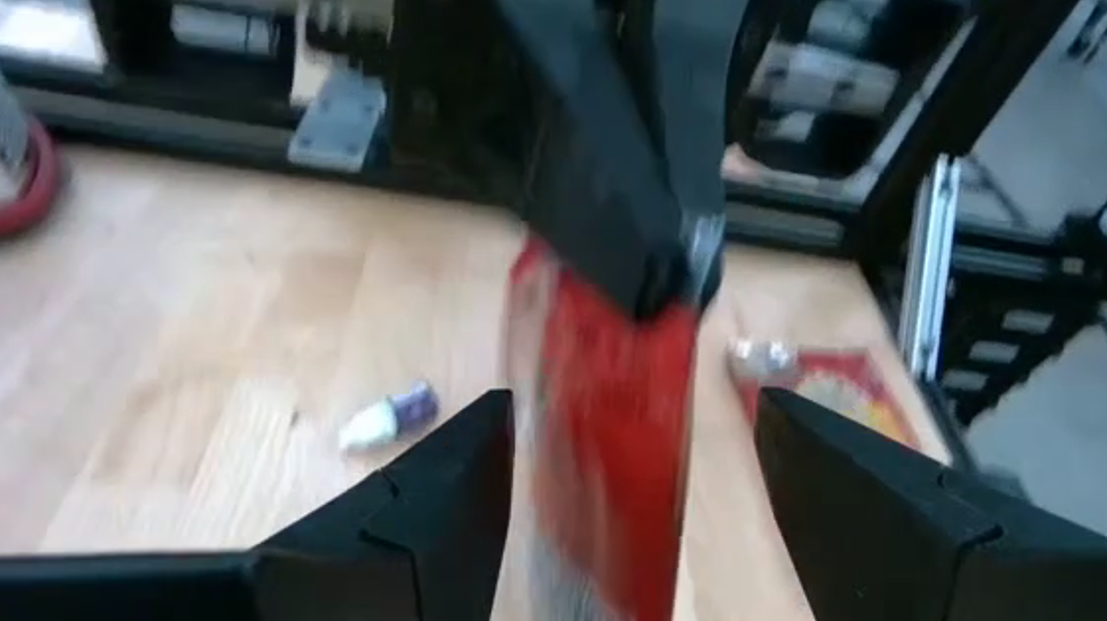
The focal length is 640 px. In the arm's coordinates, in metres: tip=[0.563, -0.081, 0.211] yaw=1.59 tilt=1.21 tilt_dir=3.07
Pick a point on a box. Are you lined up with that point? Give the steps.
Box: at (604, 428)
Spot straight below the gripper: (632, 409)
Offset right in the image ≈ -0.008 m
Offset up in the image ≈ -0.016 m
Image right, in the arm's axes = (cos(yaw), sin(yaw)) = (cos(1.59), sin(1.59)) = (-0.019, 1.000)
Image up, in the arm's axes = (-sin(yaw), cos(yaw)) = (-1.000, -0.019)
Move = offset right · image right + offset up · image up = -0.008 · (-0.019, 1.000) + (-0.016) · (-1.000, -0.019) = (0.016, -0.008) m
New position = tip + move = (0.563, -0.081) + (0.016, -0.008) = (0.579, -0.089) m
Distance to move = √(0.016² + (-0.008)²) = 0.018 m
Lined up (within 0.02 m)? 0.018 < 0.02, so yes
